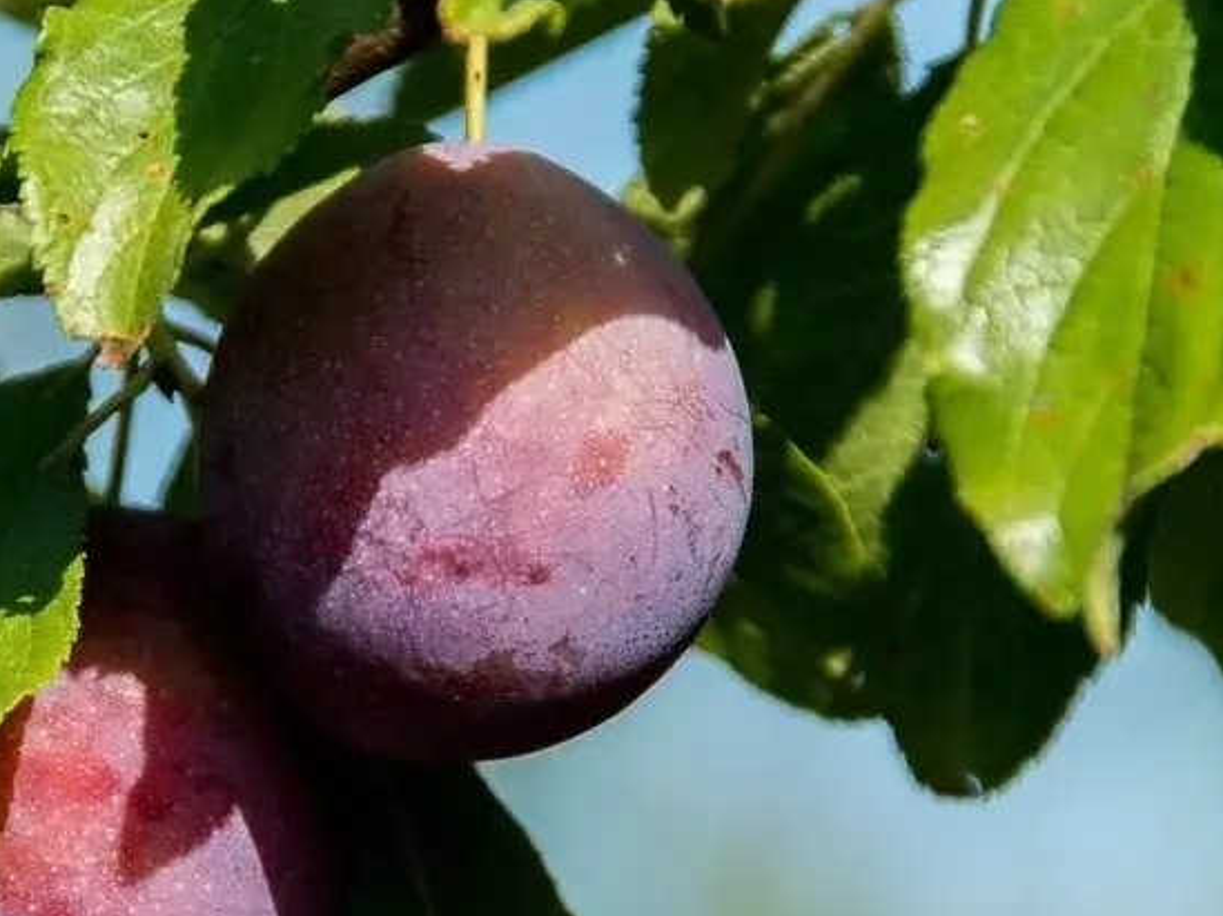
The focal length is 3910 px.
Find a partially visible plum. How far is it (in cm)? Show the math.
Position in the image: (473, 458)
Edges: (460, 754), (482, 148)
Apparent span = √((482 − 460)² + (754 − 148)²) = 606 px
True span ≈ 4.6 cm
Depth = focal length × true span ÷ apparent span = 3910 × 4.6 ÷ 606 = 29.7 cm
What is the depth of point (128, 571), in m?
0.326
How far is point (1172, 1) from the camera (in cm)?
27.0
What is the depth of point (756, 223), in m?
0.351
